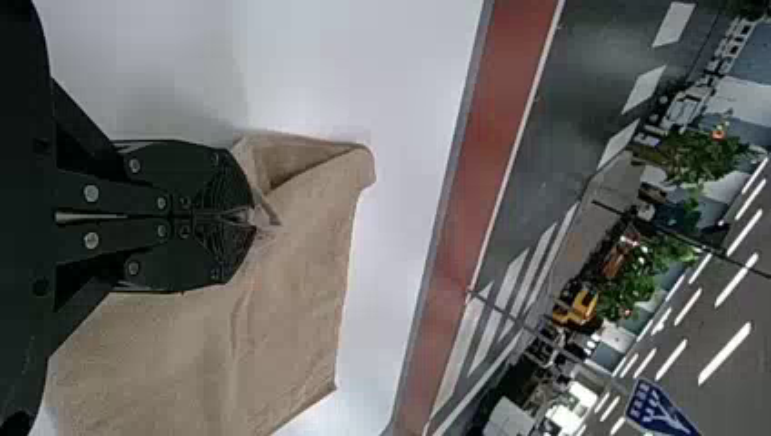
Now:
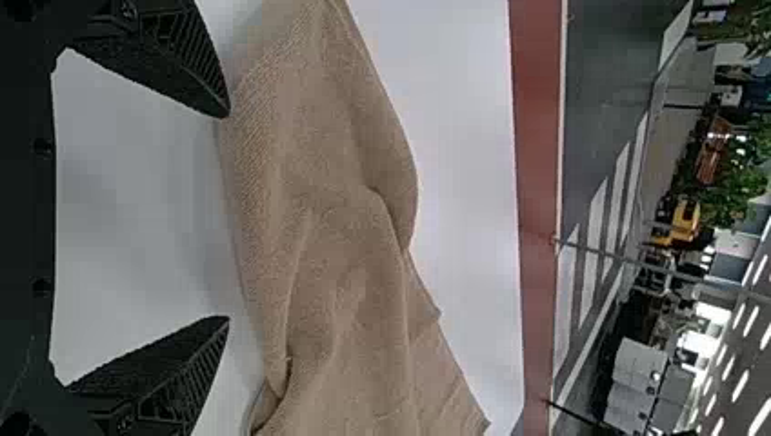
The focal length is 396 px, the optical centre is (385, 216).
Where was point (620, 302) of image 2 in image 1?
[510, 363]
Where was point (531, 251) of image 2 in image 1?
[443, 294]
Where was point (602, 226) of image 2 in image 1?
[513, 290]
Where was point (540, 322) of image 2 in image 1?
[433, 362]
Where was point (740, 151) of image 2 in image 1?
[641, 260]
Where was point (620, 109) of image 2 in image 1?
[557, 192]
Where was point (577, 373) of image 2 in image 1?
[454, 417]
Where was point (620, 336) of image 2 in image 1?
[501, 395]
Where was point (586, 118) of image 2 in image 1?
[525, 190]
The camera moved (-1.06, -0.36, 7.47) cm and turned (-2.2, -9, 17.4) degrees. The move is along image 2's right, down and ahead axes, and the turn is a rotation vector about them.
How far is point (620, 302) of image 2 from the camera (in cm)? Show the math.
In image 1: (510, 363)
Lens distortion: small
Corrected for the turn = (510, 363) rotated by (2.2, 9, -17.4) degrees = (619, 300)
Parallax in y = 300 − 302 = -2 px, too small to triangulate
Depth ≈ 805.5 cm
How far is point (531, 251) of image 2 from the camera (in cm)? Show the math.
In image 1: (443, 294)
Lens distortion: small
Corrected for the turn = (443, 294) rotated by (2.2, 9, -17.4) degrees = (527, 250)
Parallax in x = 527 − 531 = -4 px, too small to triangulate
Depth ≈ 321.4 cm
